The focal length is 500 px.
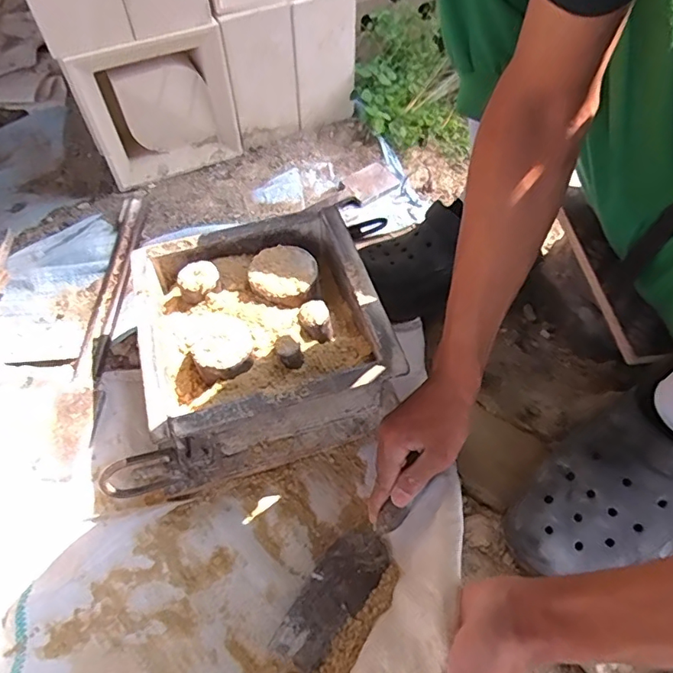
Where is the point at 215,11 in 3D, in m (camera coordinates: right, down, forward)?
(-0.158, -0.426, 0.655)

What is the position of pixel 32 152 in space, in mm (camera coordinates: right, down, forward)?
(-500, -303, 824)

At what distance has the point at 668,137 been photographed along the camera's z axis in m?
0.39

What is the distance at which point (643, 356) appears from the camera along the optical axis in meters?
0.46

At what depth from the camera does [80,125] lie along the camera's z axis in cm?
85.5

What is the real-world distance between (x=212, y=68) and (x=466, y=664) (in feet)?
2.45

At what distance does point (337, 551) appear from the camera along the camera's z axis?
0.47 metres

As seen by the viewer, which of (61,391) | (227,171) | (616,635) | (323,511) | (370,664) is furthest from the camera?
(227,171)

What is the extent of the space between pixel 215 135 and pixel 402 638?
71.6cm

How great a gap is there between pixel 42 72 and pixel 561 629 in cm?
112.7

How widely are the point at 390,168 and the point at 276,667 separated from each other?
676 mm

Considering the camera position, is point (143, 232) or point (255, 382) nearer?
point (255, 382)

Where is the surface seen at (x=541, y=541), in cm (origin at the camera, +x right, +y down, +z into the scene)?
(17.2, 17.2, 42.7)

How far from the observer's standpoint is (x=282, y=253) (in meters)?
0.55

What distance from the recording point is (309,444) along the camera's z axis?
534 mm

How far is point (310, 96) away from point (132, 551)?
69.4cm

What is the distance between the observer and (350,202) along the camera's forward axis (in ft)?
2.51

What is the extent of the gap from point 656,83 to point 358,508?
0.45 m

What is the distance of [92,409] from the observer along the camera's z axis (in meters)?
0.57

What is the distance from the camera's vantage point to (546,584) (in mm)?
342

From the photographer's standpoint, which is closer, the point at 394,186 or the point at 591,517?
the point at 591,517

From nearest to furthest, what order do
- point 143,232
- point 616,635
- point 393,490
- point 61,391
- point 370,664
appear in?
point 616,635 < point 370,664 < point 393,490 < point 61,391 < point 143,232

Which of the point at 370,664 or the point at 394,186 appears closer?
the point at 370,664
